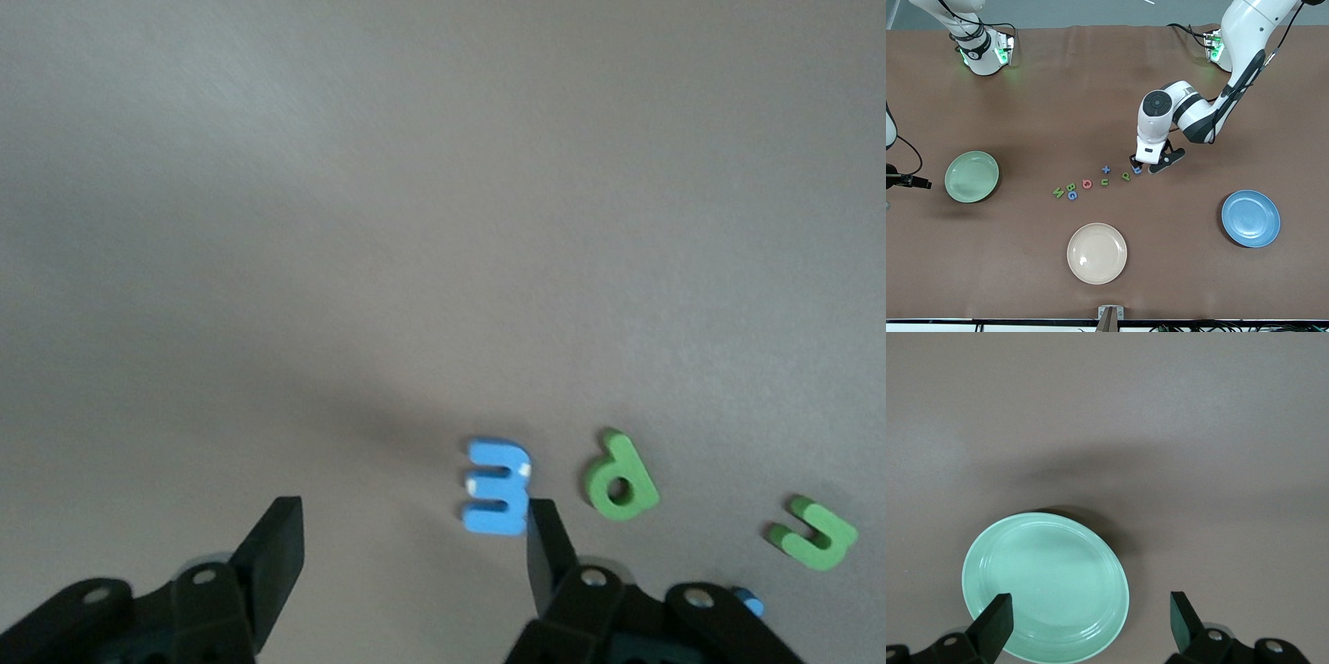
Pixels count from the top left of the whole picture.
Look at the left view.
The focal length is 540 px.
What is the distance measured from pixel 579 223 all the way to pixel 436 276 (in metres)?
0.06

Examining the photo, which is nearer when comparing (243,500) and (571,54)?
(571,54)

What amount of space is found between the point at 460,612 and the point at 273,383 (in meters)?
0.12

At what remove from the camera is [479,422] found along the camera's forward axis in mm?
214

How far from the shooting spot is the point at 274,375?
0.21 m

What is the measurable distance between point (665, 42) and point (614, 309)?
3.93 inches

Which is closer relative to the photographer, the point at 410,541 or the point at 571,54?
the point at 571,54

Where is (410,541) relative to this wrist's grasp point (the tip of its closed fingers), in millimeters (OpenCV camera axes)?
(-5, 21, 55)

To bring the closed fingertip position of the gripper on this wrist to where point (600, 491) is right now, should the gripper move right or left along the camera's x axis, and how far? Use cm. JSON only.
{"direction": "right", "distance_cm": 7.0}

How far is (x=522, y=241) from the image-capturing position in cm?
20.6

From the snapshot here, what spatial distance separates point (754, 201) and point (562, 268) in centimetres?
7.6

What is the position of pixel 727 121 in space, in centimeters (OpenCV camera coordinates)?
(10.5, -8.1, 19.9)

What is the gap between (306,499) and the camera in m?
0.22

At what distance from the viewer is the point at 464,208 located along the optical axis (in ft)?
0.67

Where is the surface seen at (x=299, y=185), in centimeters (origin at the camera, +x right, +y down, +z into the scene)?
(-5.7, -5.8, 20.5)

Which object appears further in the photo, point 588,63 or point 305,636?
point 305,636

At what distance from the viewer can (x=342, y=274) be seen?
0.21 m

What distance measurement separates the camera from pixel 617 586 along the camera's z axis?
0.360ft

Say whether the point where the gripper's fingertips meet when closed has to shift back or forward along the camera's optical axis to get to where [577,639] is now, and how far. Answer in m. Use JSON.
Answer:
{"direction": "back", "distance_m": 0.078}

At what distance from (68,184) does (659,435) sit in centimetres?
25.2

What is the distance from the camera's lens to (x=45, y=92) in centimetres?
20.3

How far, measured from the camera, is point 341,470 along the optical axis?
217 millimetres

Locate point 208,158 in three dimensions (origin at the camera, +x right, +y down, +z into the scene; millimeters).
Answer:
(-92, -69, 205)

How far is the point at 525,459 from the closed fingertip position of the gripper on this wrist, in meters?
0.06

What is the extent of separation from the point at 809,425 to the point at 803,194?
9.0 cm
